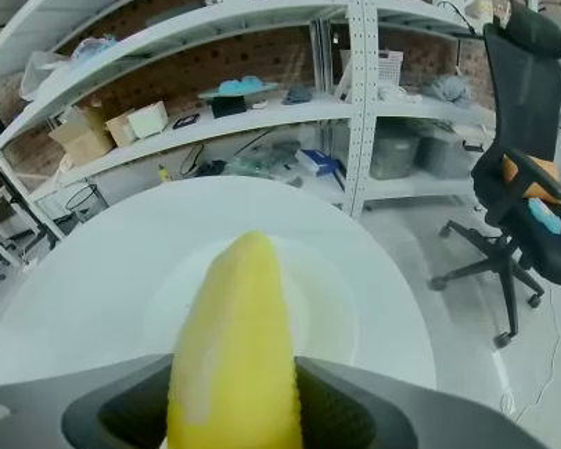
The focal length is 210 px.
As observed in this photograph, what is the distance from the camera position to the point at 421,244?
3.256ft

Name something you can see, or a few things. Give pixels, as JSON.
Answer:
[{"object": "black office chair", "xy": [525, 225]}, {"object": "round white table", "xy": [53, 320]}, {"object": "yellow corn cob", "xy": [233, 362]}, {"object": "white plate", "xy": [334, 306]}]

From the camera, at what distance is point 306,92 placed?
2.775 ft

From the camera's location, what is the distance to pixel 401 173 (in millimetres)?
1072

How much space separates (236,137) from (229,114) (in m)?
0.52

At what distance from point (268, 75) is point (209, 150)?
0.60 m

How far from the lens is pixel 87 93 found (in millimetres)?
952

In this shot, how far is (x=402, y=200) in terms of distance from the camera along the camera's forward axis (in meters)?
1.23

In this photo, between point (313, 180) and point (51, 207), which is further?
point (51, 207)

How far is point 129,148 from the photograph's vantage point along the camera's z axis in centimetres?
78.6

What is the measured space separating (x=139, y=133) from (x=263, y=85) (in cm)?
59.4

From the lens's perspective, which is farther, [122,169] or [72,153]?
[122,169]

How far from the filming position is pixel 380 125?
3.303 ft

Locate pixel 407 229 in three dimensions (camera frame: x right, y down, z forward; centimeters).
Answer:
(67.7, 1.1, 107.0)

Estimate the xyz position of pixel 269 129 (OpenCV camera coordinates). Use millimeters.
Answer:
(-56, -609, 1313)

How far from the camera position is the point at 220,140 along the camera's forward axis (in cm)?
132.2

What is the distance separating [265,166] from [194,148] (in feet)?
1.77

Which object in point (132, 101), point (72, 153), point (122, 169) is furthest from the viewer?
point (122, 169)
